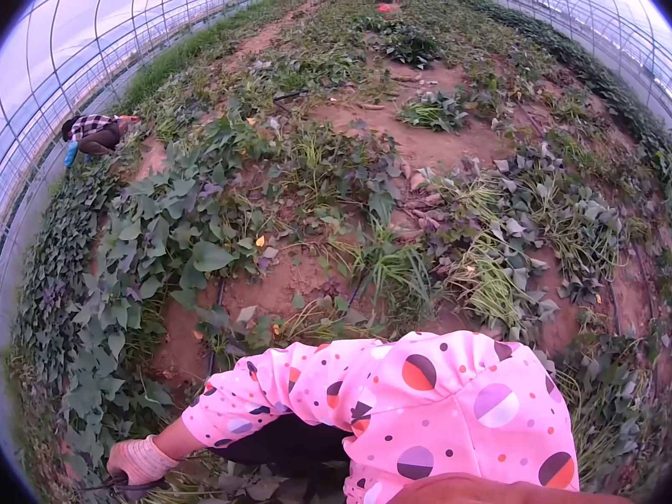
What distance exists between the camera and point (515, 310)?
0.743 meters

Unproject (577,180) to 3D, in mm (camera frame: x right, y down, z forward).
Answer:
(1252, -370, 859)

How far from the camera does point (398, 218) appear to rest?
41.45 inches

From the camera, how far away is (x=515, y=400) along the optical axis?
0.118 meters

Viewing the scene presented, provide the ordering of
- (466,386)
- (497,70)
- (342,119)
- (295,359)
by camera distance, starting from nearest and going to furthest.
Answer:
(466,386) < (295,359) < (342,119) < (497,70)

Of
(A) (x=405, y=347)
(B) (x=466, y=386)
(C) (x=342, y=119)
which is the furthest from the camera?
(C) (x=342, y=119)

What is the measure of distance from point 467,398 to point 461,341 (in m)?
0.043

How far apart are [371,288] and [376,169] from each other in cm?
44.4

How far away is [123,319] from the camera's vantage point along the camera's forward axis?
553 millimetres

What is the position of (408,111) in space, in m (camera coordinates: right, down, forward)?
(0.427, -0.834, 1.328)

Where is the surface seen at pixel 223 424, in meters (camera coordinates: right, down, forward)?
(-0.145, 0.221, 0.253)

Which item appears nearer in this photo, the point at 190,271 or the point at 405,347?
the point at 405,347

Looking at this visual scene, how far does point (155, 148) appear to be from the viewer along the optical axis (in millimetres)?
1658

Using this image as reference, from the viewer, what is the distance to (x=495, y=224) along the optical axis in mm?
917

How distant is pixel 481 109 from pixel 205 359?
2000mm

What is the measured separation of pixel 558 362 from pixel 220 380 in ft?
3.351

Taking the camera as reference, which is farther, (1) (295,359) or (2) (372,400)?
(1) (295,359)

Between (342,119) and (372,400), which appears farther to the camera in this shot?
(342,119)

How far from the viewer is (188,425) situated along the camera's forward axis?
0.240m

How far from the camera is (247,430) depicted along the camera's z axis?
26.8 centimetres

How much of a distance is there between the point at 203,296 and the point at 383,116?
1.392 m

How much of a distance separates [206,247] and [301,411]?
65.3 centimetres

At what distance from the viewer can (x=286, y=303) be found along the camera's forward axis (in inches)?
34.11
